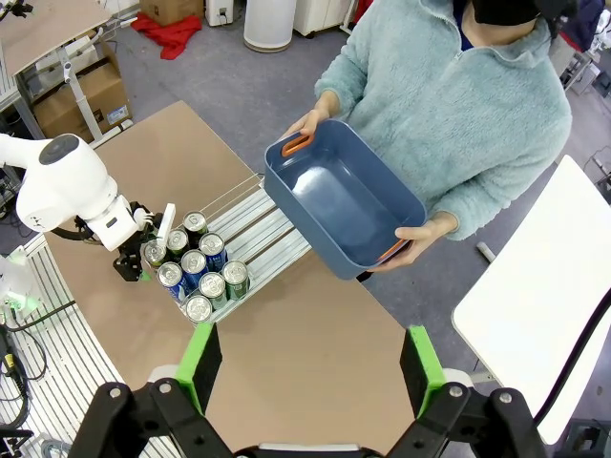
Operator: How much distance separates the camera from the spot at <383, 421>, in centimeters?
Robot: 71.0 cm
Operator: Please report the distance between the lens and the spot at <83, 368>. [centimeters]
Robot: 76.4 cm
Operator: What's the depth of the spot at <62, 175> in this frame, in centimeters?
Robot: 39.2 cm
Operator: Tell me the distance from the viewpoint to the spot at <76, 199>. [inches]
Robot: 16.9 in
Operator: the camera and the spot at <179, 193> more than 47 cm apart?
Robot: yes
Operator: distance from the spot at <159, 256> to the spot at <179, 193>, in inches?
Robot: 10.4 in
